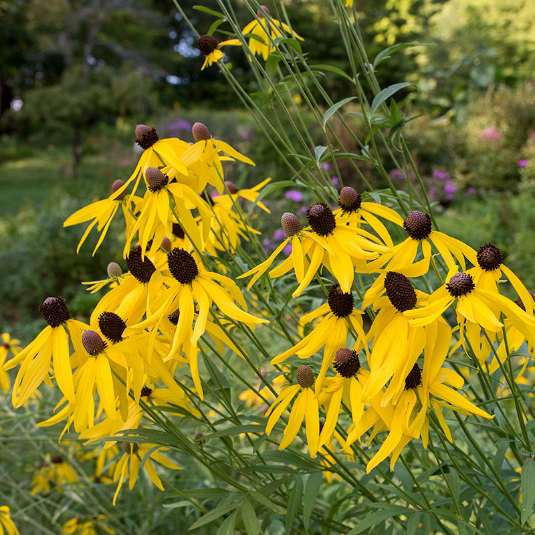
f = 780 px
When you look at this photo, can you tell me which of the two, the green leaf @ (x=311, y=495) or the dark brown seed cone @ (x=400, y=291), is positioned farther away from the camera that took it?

the green leaf

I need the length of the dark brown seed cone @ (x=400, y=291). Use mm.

18 mm

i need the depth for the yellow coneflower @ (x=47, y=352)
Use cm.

35.5 cm

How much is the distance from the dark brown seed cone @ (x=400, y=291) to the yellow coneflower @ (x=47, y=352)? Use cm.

16.2 cm

